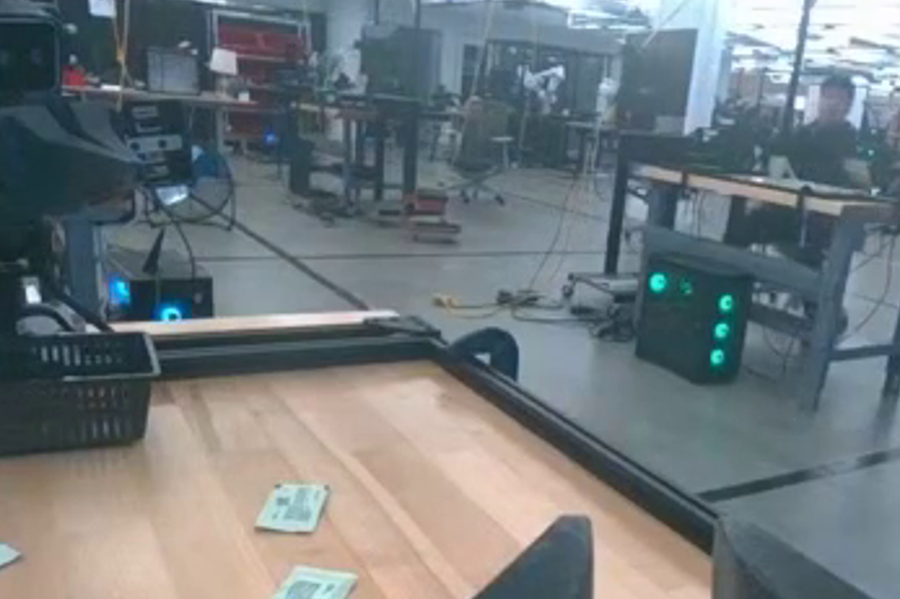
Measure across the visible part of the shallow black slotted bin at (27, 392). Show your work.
True size ≈ 7.4 cm
Opposite edges: (15, 342), (19, 453)
Size in the image = √((19 − 15)² + (453 − 342)²) = 111 px
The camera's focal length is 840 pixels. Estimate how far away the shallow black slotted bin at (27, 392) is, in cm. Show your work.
Depth = focal length × true size / size in the image = 840 × 7.4 / 111 = 56.0 cm
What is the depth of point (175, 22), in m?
4.014
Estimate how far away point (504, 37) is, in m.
4.559
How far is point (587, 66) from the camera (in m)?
4.600
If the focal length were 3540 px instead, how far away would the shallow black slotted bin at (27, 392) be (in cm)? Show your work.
Depth = focal length × true size / size in the image = 3540 × 7.4 / 111 = 236.0 cm
